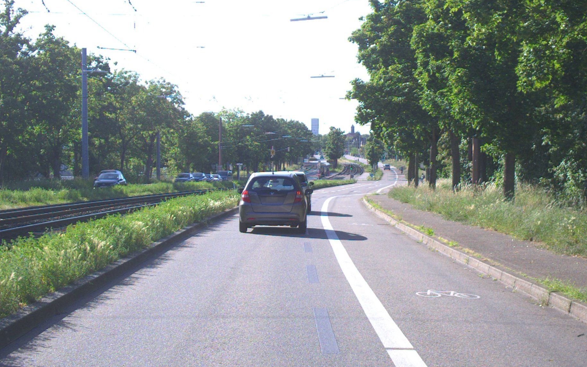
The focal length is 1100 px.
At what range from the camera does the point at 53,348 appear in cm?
932

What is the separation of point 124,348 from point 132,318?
191cm

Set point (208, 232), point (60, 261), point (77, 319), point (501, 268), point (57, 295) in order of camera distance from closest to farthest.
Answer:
1. point (77, 319)
2. point (57, 295)
3. point (60, 261)
4. point (501, 268)
5. point (208, 232)

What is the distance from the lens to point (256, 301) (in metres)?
12.7

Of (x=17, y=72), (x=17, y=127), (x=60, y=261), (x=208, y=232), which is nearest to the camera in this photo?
(x=60, y=261)

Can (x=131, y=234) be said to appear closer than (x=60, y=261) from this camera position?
No

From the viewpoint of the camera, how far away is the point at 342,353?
30.1 ft

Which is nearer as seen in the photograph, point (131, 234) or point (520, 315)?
point (520, 315)

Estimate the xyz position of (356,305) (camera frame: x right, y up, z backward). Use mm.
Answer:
(714, -1369, -12536)

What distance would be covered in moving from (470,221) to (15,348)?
22.9 meters

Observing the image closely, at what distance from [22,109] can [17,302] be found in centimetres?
5090

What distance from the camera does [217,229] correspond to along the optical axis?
2816 centimetres

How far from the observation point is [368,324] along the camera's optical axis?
10.9 metres

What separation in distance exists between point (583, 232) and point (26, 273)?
44.2 feet

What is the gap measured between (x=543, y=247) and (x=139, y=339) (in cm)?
1323

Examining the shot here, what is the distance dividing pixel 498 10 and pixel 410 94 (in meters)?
23.6

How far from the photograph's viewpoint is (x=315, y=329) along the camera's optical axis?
1048 centimetres

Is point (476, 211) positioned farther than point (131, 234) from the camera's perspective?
Yes

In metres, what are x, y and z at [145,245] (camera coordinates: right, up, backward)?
(-2.51, -1.06, -18.76)

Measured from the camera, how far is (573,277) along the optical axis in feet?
49.8

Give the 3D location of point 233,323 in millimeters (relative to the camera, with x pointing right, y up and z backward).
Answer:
(-591, -1372, -10915)

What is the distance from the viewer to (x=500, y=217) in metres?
28.3

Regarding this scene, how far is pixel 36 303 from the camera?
1100cm
